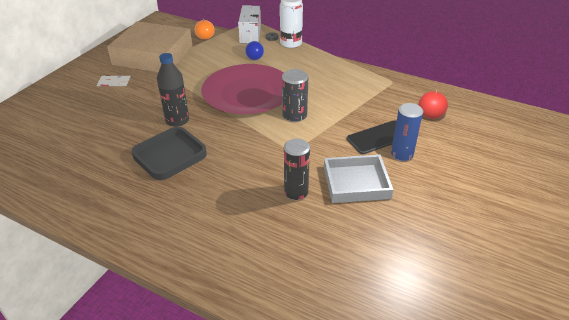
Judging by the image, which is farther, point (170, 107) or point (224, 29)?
point (224, 29)

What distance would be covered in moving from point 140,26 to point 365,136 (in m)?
0.817

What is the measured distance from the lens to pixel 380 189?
3.441 ft

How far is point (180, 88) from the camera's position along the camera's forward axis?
120.4 centimetres

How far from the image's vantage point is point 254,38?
1.582 m

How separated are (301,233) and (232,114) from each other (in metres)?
0.441

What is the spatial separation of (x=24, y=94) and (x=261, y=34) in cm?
73.9

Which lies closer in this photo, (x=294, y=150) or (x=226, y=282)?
(x=226, y=282)

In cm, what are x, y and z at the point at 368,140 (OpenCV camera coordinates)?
(20.5, -4.7, 120.5)

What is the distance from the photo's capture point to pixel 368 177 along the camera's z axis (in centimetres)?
111.4

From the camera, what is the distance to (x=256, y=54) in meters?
1.480

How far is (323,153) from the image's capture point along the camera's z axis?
1182mm

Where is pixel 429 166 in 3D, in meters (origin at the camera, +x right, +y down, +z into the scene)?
(0.336, 0.014, 1.146)

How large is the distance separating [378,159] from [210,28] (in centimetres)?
76.2

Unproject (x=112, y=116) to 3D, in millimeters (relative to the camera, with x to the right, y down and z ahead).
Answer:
(-453, -114, 1298)

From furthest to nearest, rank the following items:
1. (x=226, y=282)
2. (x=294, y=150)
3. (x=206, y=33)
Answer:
(x=206, y=33), (x=294, y=150), (x=226, y=282)

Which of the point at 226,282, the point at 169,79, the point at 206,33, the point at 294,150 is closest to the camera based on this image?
the point at 226,282

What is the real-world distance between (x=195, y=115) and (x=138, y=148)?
0.189 meters

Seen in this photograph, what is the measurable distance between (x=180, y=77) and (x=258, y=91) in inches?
10.16

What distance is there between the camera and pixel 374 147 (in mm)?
1185

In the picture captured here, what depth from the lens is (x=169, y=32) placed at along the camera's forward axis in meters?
1.522

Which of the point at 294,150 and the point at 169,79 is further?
the point at 169,79

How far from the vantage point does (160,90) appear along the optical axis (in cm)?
120.2
